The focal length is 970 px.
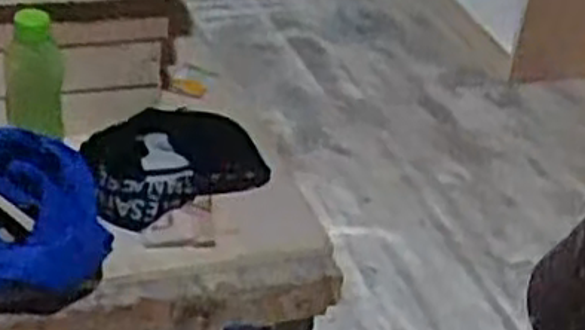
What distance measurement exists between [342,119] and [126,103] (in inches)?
47.61

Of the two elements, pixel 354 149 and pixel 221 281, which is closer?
pixel 221 281

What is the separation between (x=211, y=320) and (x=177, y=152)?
0.233m

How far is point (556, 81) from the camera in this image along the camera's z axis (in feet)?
9.369

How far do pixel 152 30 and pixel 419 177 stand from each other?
1252mm

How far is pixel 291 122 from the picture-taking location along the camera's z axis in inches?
101.59

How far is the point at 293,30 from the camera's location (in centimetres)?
288.7

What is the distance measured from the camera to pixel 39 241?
103.9cm

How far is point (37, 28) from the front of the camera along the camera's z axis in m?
1.127

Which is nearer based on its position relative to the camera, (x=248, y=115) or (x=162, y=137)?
(x=162, y=137)

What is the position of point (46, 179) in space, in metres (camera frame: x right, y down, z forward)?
(-0.271, 0.016, 1.059)

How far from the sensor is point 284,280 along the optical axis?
3.581ft

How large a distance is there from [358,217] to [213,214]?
3.799 feet

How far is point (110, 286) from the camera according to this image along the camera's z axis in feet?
3.450

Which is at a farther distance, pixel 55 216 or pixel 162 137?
pixel 162 137

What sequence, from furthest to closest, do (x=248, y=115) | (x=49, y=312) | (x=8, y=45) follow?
(x=248, y=115) > (x=8, y=45) > (x=49, y=312)

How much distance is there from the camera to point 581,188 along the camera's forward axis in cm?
223.9

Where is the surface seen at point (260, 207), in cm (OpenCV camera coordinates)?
(-3.8, 5.0, 116.1)

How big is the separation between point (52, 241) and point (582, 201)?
1510mm

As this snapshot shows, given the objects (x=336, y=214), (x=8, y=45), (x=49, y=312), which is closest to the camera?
(x=49, y=312)

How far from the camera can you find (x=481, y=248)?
7.184 ft

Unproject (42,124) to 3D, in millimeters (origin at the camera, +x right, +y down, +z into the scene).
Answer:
(-323, -52, 1238)

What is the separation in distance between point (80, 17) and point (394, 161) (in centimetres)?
136.0
